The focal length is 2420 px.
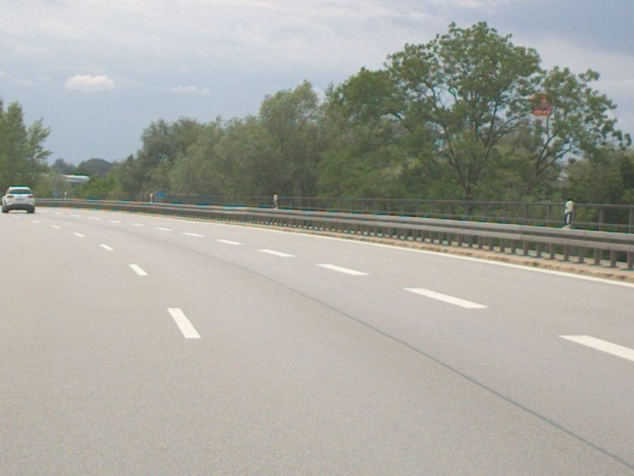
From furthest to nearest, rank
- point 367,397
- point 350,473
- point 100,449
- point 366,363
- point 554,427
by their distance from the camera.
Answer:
point 366,363, point 367,397, point 554,427, point 100,449, point 350,473

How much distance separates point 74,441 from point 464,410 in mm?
3244

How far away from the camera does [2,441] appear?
14.3 meters

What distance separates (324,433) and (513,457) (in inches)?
66.2

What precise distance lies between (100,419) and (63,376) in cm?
371

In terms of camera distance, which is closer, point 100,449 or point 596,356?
point 100,449

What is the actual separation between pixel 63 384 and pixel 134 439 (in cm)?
388

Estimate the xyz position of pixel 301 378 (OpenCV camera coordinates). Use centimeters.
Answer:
(-12, 110, 1916)

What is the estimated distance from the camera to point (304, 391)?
58.3 feet

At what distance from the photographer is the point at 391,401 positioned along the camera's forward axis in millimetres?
17240

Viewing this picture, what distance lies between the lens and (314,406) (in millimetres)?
16879

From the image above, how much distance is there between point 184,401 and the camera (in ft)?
55.6

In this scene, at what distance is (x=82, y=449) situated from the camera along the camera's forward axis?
544 inches

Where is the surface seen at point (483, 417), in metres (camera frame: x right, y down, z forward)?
(1.10, 1.18, 16.07)

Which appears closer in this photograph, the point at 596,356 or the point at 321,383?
the point at 321,383

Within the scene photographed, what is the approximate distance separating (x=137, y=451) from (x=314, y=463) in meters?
1.08

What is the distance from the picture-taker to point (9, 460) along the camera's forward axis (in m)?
13.3

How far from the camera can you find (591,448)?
14.3 metres

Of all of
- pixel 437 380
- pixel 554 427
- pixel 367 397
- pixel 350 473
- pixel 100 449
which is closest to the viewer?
pixel 350 473

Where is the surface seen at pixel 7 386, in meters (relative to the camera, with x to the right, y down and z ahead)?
(-2.33, 1.11, 18.20)

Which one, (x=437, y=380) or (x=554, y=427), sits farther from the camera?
(x=437, y=380)

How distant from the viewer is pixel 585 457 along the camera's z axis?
1384 centimetres

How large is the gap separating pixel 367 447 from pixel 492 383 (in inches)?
187
